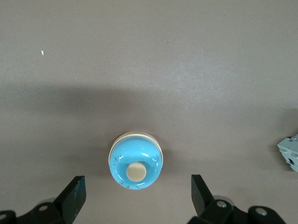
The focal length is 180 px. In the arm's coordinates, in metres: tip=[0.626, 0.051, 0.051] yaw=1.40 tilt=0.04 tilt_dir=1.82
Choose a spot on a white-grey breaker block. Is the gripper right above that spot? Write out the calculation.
White-grey breaker block: at (289, 153)
Where the gripper would land: (138, 171)
Error right in the image ≈ 0.178 m
Error up in the image ≈ 0.003 m
Image right, in the arm's axes = (cos(yaw), sin(yaw)) = (cos(1.40), sin(1.40)) = (0.170, 0.985)
Image up, in the arm's axes = (-sin(yaw), cos(yaw)) = (-0.985, 0.170)
Move = error right * image right + error up * image up = 0.178 * (0.170, 0.985) + 0.003 * (-0.985, 0.170) = (0.027, 0.176) m
Goal = tip + move = (0.626, 0.051) + (0.027, 0.176) = (0.653, 0.227) m
Length of the move = sqrt(0.027^2 + 0.176^2) = 0.178 m
Lined up (within 0.02 m)? 0.178 >= 0.02, so no
